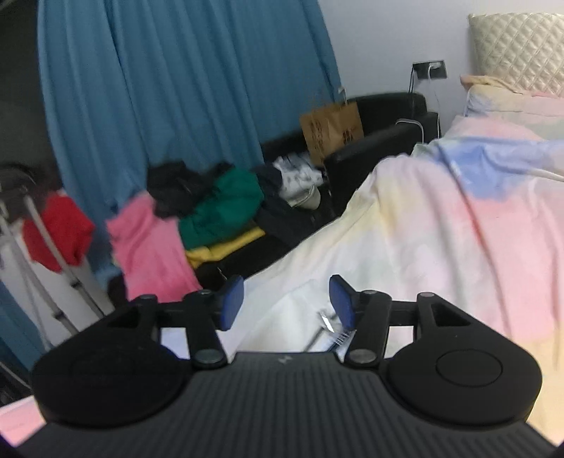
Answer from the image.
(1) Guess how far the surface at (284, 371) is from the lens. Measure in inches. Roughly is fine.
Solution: approximately 2 inches
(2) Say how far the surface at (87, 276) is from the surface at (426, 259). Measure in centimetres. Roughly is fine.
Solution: approximately 125 centimetres
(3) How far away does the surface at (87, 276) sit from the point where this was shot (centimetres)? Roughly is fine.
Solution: approximately 90 centimetres
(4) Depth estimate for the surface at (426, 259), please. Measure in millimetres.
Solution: approximately 190 millimetres
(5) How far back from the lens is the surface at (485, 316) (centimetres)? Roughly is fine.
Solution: approximately 14 centimetres
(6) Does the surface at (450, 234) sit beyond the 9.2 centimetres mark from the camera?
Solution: yes
